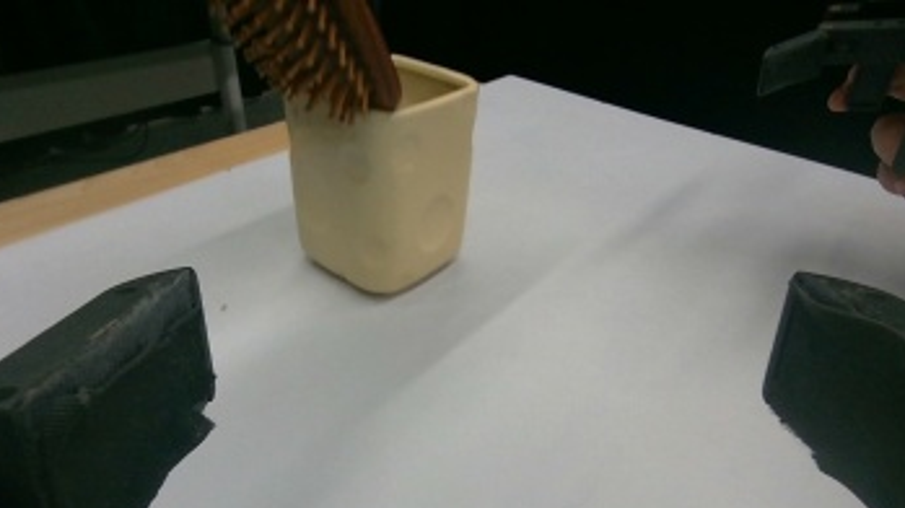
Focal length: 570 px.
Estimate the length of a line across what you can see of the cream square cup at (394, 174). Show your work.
Physical size ≈ 9.7 cm
Edges: (291, 165), (469, 181)
Apparent size = √((469 - 291)² + (181 - 165)²) = 179 px
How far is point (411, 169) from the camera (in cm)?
27.6
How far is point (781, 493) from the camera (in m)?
0.241
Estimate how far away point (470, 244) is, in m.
0.380
